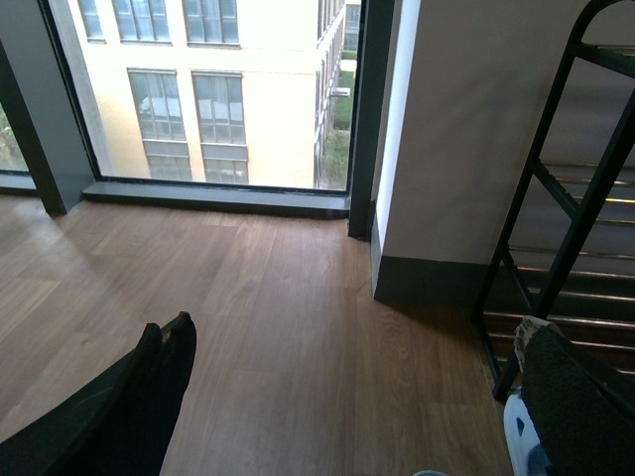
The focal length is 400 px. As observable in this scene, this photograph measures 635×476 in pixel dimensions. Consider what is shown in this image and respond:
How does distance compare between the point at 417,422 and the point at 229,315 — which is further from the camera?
the point at 229,315

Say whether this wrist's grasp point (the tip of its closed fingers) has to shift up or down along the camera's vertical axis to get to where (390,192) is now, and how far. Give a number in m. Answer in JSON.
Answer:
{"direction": "up", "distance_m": 0.109}

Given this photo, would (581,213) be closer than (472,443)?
Yes

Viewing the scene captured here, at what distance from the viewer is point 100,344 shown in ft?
2.442

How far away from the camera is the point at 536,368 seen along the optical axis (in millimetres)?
89

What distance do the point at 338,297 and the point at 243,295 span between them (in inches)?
8.03

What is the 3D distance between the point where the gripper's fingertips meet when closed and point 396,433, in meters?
0.580

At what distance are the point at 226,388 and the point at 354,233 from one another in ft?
1.663

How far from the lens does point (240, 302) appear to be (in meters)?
0.831

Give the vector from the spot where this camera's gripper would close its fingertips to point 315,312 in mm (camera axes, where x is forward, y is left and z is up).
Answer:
(707, 14, -120)

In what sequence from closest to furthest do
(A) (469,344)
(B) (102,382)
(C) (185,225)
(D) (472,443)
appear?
(B) (102,382), (D) (472,443), (A) (469,344), (C) (185,225)

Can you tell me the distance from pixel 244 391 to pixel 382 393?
0.754ft

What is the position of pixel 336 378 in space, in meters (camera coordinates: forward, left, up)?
(0.680, -0.033, -0.232)

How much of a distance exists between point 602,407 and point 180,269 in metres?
0.930

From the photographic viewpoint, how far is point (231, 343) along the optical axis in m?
0.743

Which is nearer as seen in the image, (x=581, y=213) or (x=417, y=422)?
(x=581, y=213)

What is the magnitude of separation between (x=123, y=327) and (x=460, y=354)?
64.7 centimetres

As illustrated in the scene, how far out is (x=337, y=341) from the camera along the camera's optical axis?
2.455 ft

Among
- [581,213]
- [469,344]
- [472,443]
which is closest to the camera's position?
[581,213]

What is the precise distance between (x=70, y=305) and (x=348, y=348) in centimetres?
58.6

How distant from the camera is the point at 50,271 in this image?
91.3cm

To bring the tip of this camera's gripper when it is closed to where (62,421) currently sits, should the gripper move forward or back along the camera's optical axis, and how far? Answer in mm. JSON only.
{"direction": "back", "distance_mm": 38}

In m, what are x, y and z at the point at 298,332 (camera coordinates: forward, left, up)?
(0.766, 0.037, -0.173)

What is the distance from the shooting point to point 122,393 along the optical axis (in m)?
0.070

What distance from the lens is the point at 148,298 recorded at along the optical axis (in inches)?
33.20

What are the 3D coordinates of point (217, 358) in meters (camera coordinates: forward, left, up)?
(0.714, 0.180, -0.208)

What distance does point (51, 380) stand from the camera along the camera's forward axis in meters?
0.683
